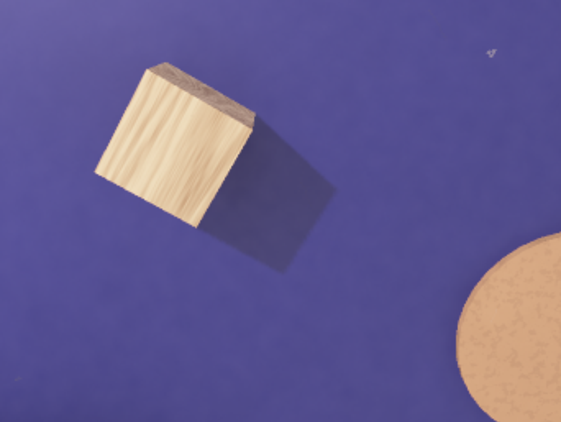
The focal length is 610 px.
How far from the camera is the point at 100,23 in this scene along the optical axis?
218mm

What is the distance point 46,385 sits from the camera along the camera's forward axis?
10.31 inches

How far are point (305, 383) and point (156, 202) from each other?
112 millimetres

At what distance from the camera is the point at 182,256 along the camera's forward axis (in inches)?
9.67

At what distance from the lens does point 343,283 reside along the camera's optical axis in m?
0.250

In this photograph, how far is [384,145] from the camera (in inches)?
9.20

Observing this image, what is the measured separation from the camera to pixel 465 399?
0.876 feet

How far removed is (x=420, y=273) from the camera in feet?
0.818

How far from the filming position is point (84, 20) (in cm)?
21.8

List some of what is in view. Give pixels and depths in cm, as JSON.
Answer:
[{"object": "cube", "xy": [176, 142], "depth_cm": 19.4}]

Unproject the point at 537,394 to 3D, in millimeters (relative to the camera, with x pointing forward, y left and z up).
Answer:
(262, -107, -77)

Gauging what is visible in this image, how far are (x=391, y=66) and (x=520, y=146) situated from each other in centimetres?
5.8

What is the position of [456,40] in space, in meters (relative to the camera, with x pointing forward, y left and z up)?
(0.223, -0.063, 0.061)
